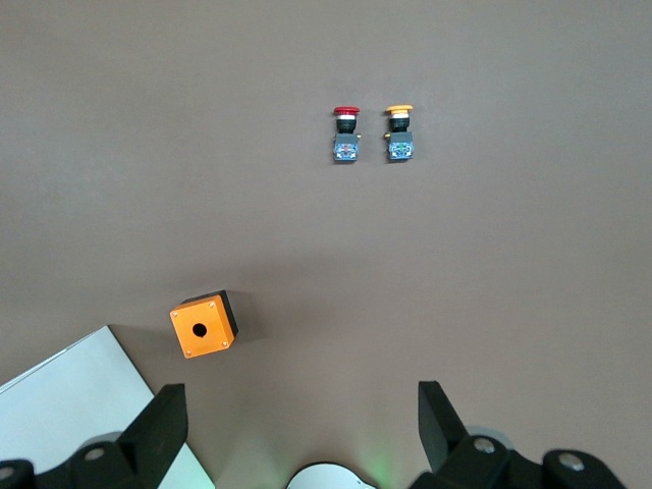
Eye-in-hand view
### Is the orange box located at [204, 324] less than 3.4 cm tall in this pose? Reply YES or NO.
NO

